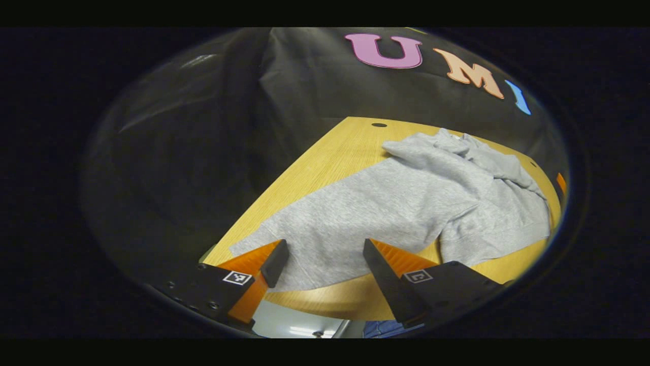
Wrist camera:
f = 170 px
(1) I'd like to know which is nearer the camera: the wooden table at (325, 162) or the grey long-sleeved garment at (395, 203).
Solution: the grey long-sleeved garment
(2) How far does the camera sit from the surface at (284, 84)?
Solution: approximately 558 millimeters
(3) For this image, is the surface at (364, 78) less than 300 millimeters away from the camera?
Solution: nope
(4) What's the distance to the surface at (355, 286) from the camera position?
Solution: approximately 125 millimeters
